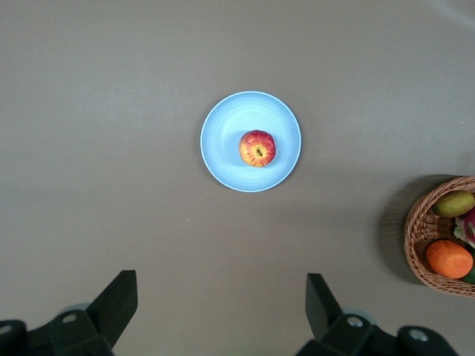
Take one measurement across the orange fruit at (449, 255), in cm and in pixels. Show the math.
Physical size ~ 6.9 cm
Edge pixels: (440, 274), (456, 243)
Size in pixels = sqrt((456 - 440)**2 + (274 - 243)**2) = 35 px
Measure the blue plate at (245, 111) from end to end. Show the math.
Physical size ~ 19.8 cm
Edge pixels: (250, 91), (250, 191)
Size in pixels = 191 - 91 = 100 px
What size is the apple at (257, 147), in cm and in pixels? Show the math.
Physical size ~ 6.9 cm
Edge pixels: (257, 130), (257, 167)
Size in pixels = 167 - 130 = 37 px
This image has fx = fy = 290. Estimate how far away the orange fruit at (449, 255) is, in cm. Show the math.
Distance from the camera = focal length * physical size / size in pixels = 290 * 6.9 / 35 = 57.2 cm
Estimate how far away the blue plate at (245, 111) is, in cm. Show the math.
Distance from the camera = focal length * physical size / size in pixels = 290 * 19.8 / 100 = 57.4 cm
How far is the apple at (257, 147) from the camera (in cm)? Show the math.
Distance from the camera = focal length * physical size / size in pixels = 290 * 6.9 / 37 = 54.1 cm
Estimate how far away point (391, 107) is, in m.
0.581
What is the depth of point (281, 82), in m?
0.575
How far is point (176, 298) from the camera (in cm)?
65.3
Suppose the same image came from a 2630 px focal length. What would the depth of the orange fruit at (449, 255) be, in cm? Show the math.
Distance from the camera = focal length * physical size / size in pixels = 2630 * 6.9 / 35 = 518.5 cm
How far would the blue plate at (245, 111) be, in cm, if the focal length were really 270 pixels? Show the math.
Distance from the camera = focal length * physical size / size in pixels = 270 * 19.8 / 100 = 53.5 cm
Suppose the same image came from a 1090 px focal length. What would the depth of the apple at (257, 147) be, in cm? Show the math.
Distance from the camera = focal length * physical size / size in pixels = 1090 * 6.9 / 37 = 203.3 cm
